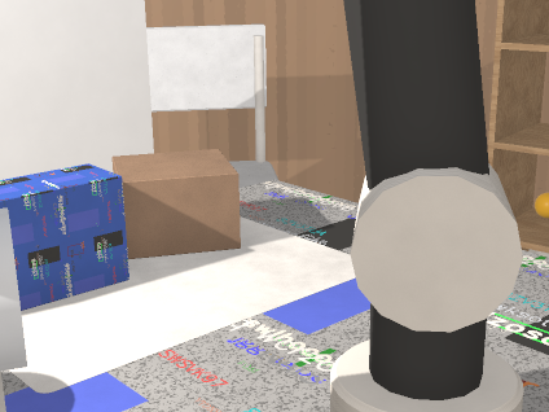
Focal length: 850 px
### When you look at this picture and think about how far things are from the camera, which would you say is nearer, the box near (179, 202) or pixel (408, 362)? Answer in a sentence.
Pixel (408, 362) is in front.

### quick q: pixel (240, 249) under 130 centimetres from the cam? Reply YES or NO.
YES

### When you look at this picture and think about how far things are from the camera, which would you say is nearer, pixel (26, 309) or pixel (119, 380)? Tell me briefly.
Pixel (119, 380).

### How far from the camera would you say pixel (321, 272) is in cm? Tell me briefly.
Approximately 79.5 centimetres.

### How far is pixel (189, 185) located from the box near (179, 202) in cm? Tell me briefly.
Roughly 2.0 centimetres in a straight line.

### Could you work out the distance between pixel (26, 309) and pixel (240, 249) in cm? Tell me briefly.
Just about 22.9 centimetres.

